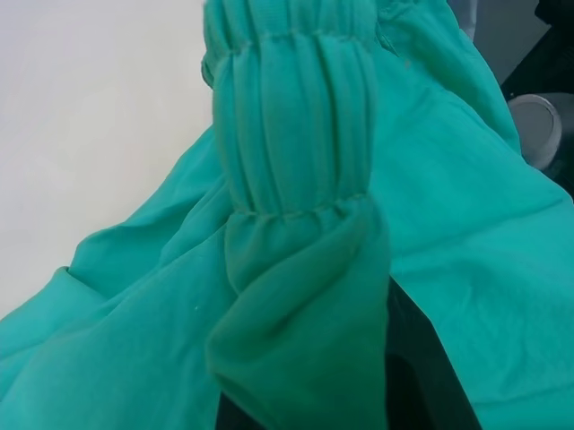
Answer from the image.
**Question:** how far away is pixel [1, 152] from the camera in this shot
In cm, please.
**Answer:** Around 20.6 cm.

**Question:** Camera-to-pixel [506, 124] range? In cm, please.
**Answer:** It's about 12.4 cm away.

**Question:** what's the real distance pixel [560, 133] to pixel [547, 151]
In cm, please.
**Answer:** They're about 2.0 cm apart.

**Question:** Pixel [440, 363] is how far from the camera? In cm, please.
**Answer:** Roughly 6.2 cm from the viewpoint.

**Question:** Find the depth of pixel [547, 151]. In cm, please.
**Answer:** The camera is 32.4 cm from pixel [547, 151].

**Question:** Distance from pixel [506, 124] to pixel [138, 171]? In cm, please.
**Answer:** Roughly 17.5 cm.

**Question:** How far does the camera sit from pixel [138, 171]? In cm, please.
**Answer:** Roughly 19.5 cm from the viewpoint.

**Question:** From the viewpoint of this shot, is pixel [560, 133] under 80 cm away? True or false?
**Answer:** true

